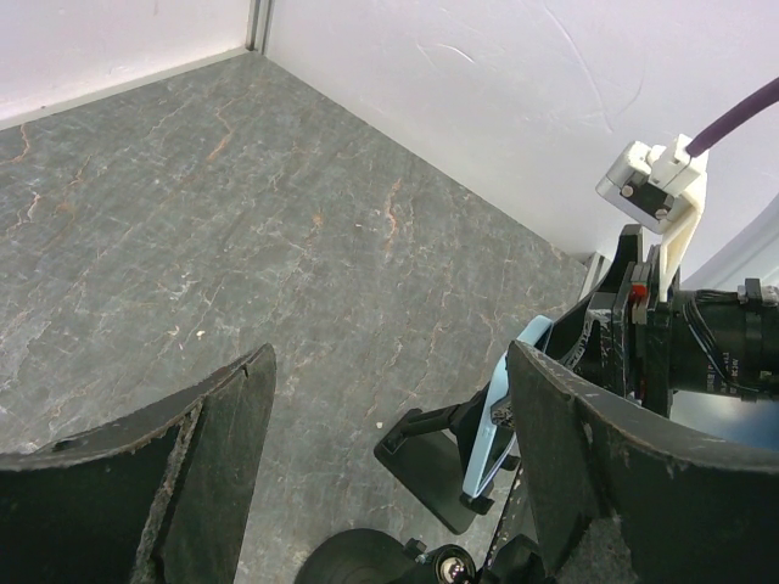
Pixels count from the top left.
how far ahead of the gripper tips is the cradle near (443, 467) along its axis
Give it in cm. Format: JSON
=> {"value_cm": 8.7}
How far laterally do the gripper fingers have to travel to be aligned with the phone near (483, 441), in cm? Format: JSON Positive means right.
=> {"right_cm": 6.2}
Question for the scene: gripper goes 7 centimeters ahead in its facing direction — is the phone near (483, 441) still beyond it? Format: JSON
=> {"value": false}
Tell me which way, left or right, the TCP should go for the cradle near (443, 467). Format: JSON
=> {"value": "right"}
